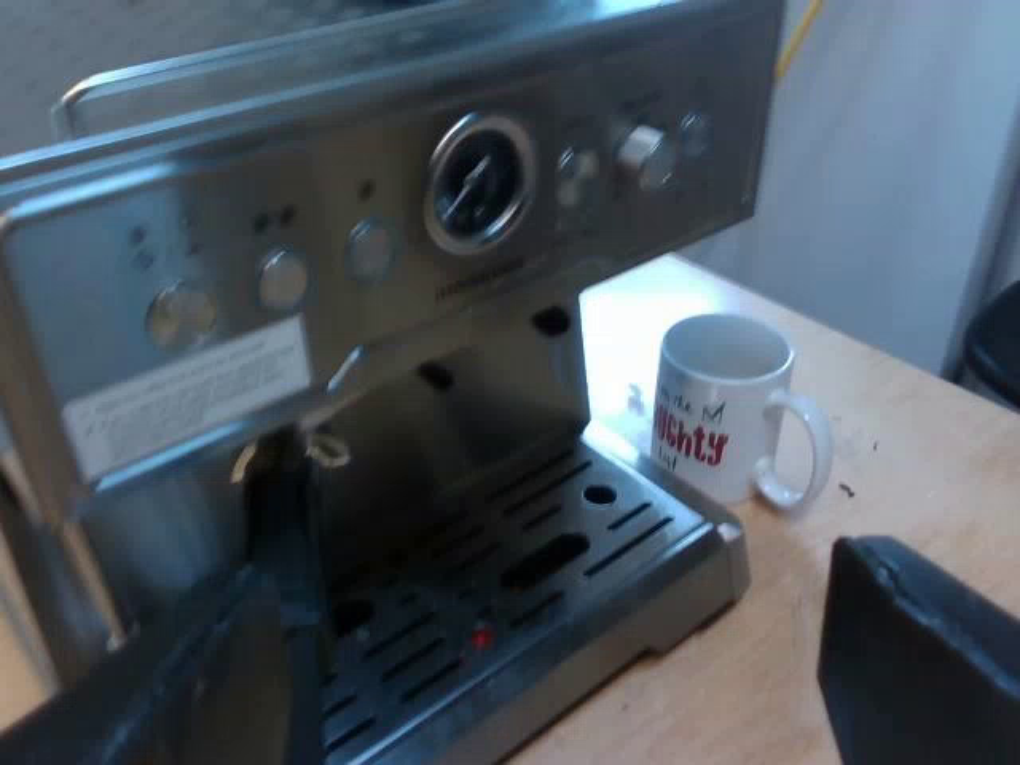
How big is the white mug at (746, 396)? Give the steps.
Real size ≈ 11.4 cm
Edge pixels: (736, 501), (754, 321)
Apparent size = √((754 − 736)² + (501 − 321)²) = 181 px
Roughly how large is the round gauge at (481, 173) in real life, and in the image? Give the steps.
Real size ≈ 4.4 cm
Edge pixels: (472, 253), (488, 117)
Apparent size = √((488 − 472)² + (253 − 117)²) = 137 px
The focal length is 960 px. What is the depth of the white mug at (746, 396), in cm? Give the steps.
Depth = focal length × real size ÷ apparent size = 960 × 11.4 ÷ 181 = 60.5 cm
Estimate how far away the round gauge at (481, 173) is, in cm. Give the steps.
Depth = focal length × real size ÷ apparent size = 960 × 4.4 ÷ 137 = 30.8 cm
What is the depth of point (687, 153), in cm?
37.2
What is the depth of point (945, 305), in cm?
147.6
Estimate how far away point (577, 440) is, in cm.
56.8
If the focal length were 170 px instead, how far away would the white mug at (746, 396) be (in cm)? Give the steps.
Depth = focal length × real size ÷ apparent size = 170 × 11.4 ÷ 181 = 10.7 cm
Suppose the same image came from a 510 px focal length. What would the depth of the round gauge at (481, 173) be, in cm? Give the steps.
Depth = focal length × real size ÷ apparent size = 510 × 4.4 ÷ 137 = 16.4 cm
